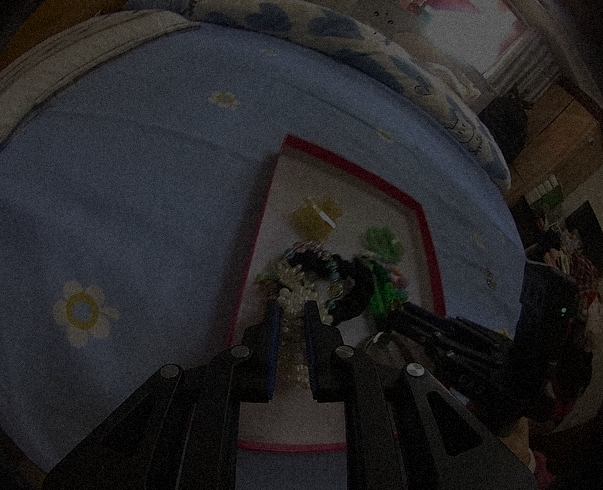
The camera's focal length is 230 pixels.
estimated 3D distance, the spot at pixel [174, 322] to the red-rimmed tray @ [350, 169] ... 25.1 cm
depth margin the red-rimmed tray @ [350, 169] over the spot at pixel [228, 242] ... 9.4 cm
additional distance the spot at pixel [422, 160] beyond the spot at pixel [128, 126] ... 25.0 cm
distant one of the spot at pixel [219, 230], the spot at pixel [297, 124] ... the spot at pixel [297, 124]
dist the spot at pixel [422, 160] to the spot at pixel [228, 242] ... 47.3 cm
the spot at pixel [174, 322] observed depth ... 13.2 cm
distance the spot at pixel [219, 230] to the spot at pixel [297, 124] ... 21.4 cm
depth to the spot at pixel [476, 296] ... 30.8 cm
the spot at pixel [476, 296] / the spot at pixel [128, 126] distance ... 56.7 cm
